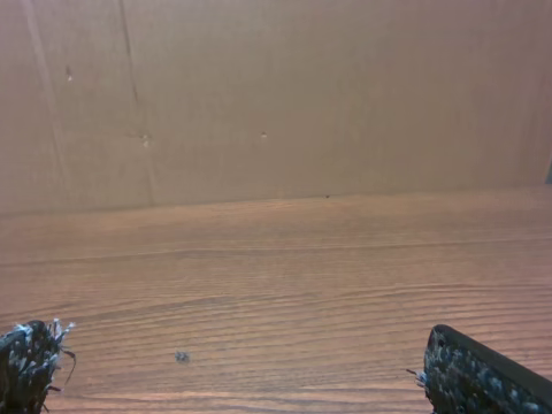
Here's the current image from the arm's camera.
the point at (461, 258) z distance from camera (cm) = 46.2
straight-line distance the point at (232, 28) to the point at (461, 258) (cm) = 43.3
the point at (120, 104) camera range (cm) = 56.4
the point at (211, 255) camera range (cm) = 48.3
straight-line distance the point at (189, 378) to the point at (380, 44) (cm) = 50.9
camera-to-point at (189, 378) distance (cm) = 30.7
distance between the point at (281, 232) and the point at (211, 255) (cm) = 10.8
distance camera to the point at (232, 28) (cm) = 53.4
